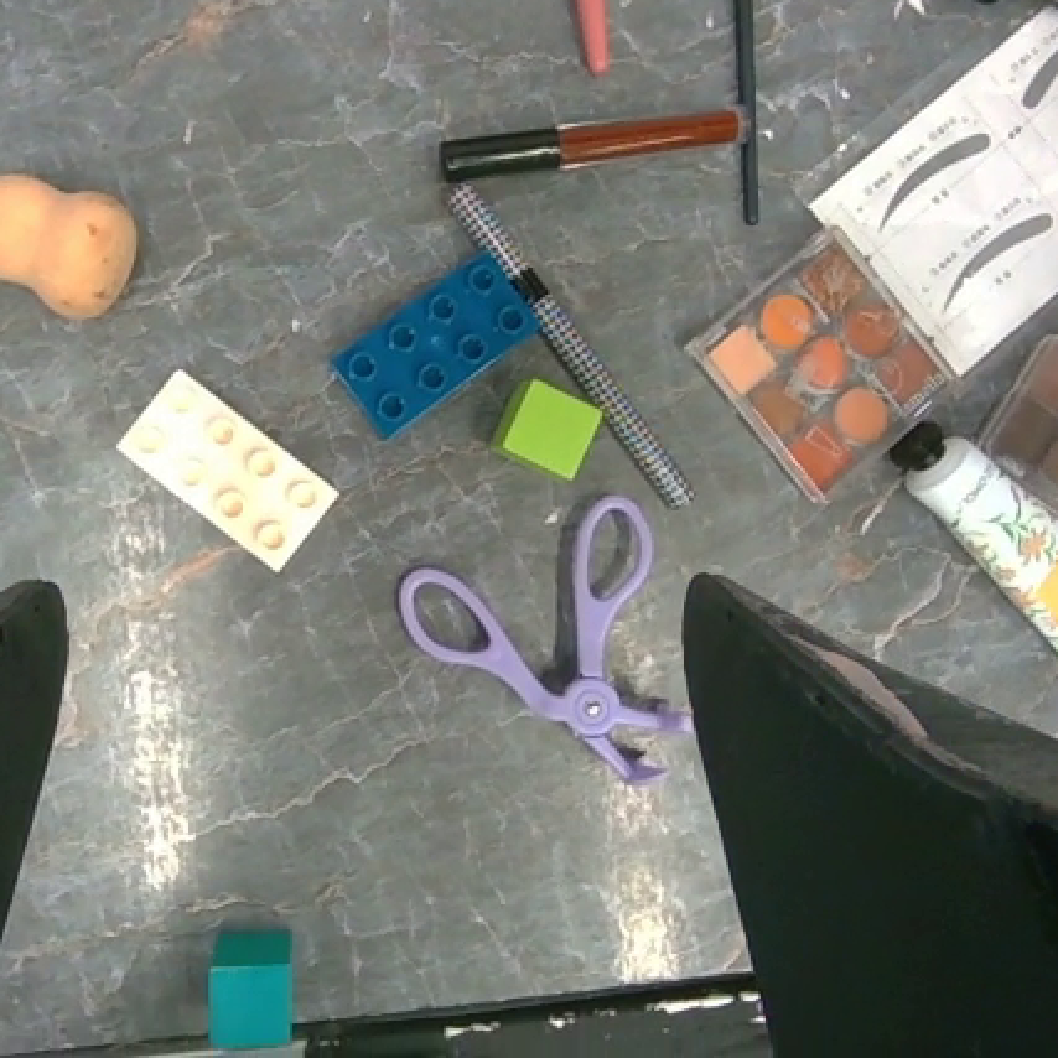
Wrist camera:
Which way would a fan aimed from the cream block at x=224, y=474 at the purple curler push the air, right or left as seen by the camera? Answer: Right.
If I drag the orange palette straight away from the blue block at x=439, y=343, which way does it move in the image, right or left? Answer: Right.
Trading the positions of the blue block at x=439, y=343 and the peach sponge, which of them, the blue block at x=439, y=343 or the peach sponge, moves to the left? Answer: The blue block.
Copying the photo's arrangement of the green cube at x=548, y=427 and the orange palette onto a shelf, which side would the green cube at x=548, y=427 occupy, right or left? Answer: Left.
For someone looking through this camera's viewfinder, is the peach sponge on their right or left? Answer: Left.
